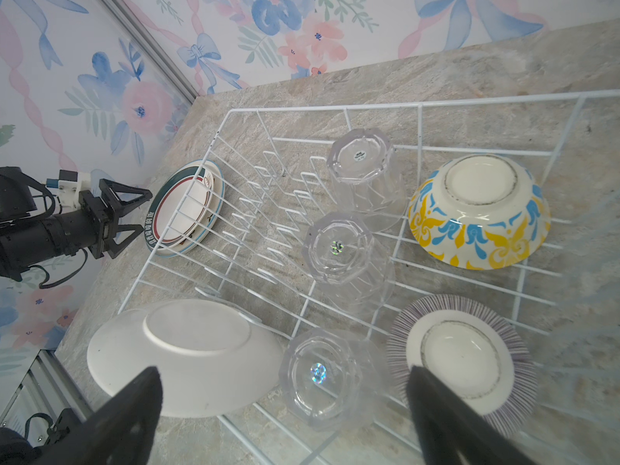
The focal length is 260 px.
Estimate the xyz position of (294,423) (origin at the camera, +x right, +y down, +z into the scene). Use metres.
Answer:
(-0.019, 0.206, 0.299)

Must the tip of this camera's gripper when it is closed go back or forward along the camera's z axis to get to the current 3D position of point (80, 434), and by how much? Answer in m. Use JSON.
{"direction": "back", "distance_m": 0.034}

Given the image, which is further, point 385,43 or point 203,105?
point 203,105

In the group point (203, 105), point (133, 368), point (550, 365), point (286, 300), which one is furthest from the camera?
point (203, 105)

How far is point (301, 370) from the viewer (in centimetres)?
21.0

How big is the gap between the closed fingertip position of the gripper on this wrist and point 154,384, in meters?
0.043

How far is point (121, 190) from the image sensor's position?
0.418m

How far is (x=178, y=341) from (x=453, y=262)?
279 mm

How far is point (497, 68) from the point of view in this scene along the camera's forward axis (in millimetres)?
392

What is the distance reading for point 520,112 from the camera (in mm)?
353

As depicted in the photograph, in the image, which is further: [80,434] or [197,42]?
[197,42]

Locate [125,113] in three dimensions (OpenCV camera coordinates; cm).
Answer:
(-47.6, -28.7, 62.9)

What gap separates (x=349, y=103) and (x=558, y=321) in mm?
398

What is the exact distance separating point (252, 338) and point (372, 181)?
19.9 cm

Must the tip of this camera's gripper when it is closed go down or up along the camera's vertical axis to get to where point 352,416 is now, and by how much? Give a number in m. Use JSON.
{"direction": "down", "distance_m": 0.075}

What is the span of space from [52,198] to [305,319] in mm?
426

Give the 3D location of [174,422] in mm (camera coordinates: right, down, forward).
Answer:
(-192, 252, 351)

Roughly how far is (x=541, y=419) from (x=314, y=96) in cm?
52.9

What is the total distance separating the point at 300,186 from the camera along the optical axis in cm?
44.6

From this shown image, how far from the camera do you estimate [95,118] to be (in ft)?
1.886

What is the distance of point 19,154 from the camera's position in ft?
1.525

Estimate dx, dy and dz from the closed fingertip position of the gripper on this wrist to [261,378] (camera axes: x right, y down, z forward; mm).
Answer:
(-36, 79, 150)

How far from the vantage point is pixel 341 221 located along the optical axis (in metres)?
0.253

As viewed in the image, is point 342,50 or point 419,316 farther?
point 342,50

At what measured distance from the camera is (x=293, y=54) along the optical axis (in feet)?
1.807

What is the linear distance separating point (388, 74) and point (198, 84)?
0.546m

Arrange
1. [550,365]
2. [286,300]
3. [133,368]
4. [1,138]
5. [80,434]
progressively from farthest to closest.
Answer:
[1,138] > [286,300] > [550,365] > [133,368] > [80,434]
